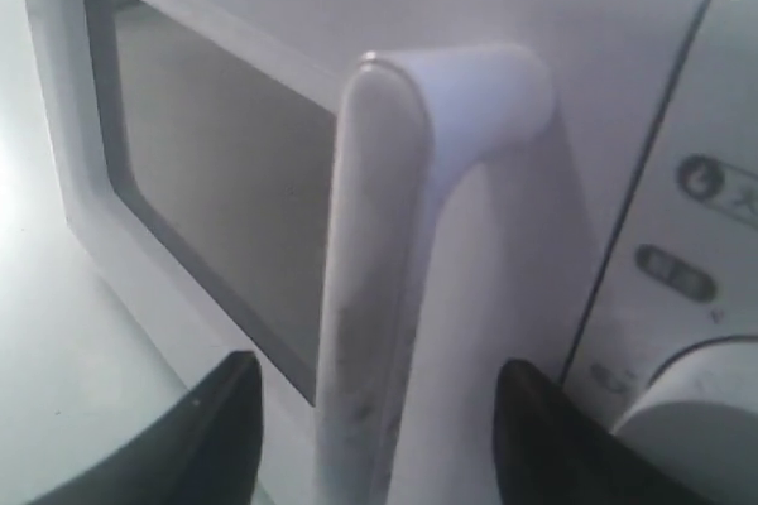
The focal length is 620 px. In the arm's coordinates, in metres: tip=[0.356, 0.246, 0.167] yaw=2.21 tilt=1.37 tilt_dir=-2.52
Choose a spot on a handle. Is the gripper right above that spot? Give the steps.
Handle: at (382, 213)
Spot straight below the gripper: (376, 402)
Offset right in the image ≈ -0.002 m
Offset up in the image ≈ 0.007 m
Image right, in the arm's axes = (cos(yaw), sin(yaw)) = (cos(2.21), sin(2.21)) = (-0.597, 0.803)
Image up, in the arm's axes = (-sin(yaw), cos(yaw)) = (-0.803, -0.597)
Move = offset right × image right + offset up × image up = -0.002 × (-0.597, 0.803) + 0.007 × (-0.803, -0.597) = (-0.004, -0.006) m
Goal = tip + move = (0.356, 0.246) + (-0.004, -0.006) = (0.352, 0.240) m
Length of the move = √((-0.004)² + (-0.006)²) = 0.007 m
Lined up (within 0.02 m)? 0.007 < 0.02, so yes
